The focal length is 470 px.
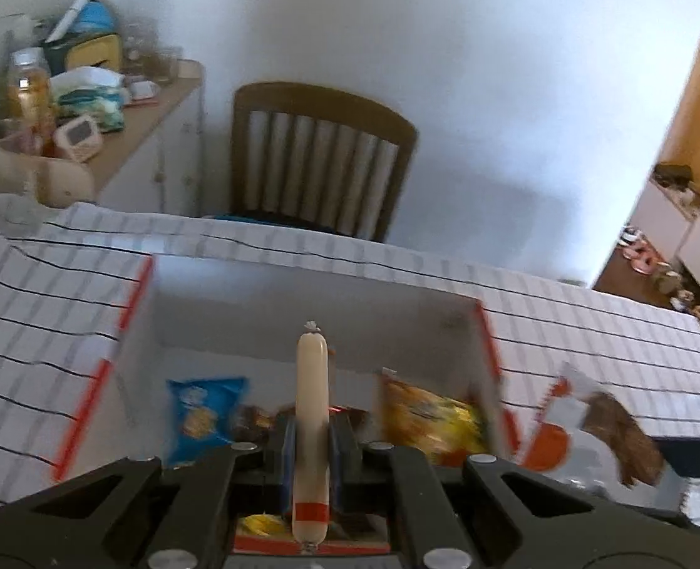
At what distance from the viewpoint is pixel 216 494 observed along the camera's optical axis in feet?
0.24

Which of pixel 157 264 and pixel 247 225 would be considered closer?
pixel 157 264

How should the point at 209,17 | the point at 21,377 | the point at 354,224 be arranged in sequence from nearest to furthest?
1. the point at 21,377
2. the point at 209,17
3. the point at 354,224

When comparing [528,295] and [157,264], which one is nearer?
[157,264]

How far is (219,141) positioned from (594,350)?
38.57 inches

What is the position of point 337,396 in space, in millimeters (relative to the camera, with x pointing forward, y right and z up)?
(402, -10, -98)

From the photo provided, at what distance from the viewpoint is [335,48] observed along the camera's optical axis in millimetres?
991

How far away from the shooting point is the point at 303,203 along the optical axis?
3.929ft

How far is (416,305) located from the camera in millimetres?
380

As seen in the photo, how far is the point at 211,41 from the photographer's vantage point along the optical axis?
3.158ft

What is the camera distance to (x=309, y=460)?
123mm

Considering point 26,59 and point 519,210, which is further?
point 519,210

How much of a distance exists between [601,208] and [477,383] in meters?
1.16

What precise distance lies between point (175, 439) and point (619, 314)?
60.2 centimetres

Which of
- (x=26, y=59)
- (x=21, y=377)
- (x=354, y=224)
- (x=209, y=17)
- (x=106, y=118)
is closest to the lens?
(x=21, y=377)

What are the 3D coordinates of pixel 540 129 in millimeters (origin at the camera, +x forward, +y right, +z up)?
(1106, 499, 406)

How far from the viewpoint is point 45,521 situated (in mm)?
56

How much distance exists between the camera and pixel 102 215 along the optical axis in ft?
1.76

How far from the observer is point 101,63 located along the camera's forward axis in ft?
2.44

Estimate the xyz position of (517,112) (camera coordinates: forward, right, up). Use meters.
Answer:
(1.081, 0.428, 0.435)

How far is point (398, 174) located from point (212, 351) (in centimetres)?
74.3

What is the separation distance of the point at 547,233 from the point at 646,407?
0.92 metres

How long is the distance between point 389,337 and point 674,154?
3147 millimetres
